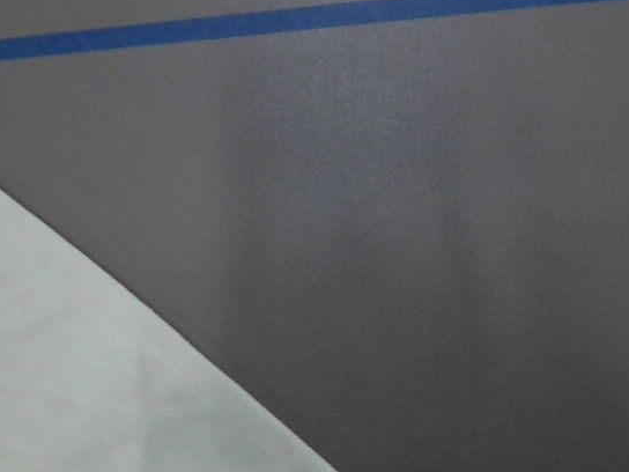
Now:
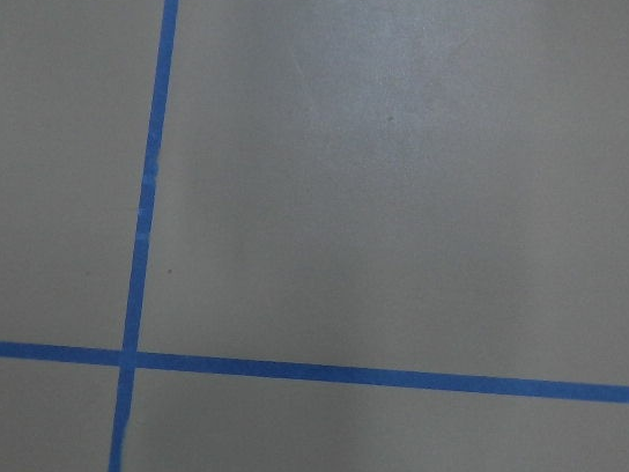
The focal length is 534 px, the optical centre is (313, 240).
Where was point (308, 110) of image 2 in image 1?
out of view
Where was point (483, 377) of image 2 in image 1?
[307, 12]
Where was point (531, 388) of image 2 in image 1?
[381, 14]
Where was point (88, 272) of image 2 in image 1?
out of view
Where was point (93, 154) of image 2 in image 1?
out of view
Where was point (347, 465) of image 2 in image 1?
[100, 164]
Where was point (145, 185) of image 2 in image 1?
out of view
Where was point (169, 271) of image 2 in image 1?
out of view
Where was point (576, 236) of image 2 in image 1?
out of view
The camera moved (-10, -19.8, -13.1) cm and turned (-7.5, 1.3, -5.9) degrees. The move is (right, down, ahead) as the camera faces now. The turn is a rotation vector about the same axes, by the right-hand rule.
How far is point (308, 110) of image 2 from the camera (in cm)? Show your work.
Same point in image 1: out of view, so can't triangulate
Depth ~ 35.4 cm
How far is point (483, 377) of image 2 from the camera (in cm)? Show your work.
Same point in image 1: (307, 12)
Lens distortion: small
Without the rotation = (307, 12) rotated by (7.5, -1.3, 5.9) degrees = (323, -76)
Disparity in y = -76 - 377 = -453 px
Pixels from centre = -76 - 240 = -316 px
Depth = (focal length * move down - pixels from centre * move ahead) / disparity = (534 * (-19.8) - (-316) * (-13.1)) / (-453) = (-10573.2 - 4139.6) / (-453) = -14712.8 / (-453) = 32.5 cm
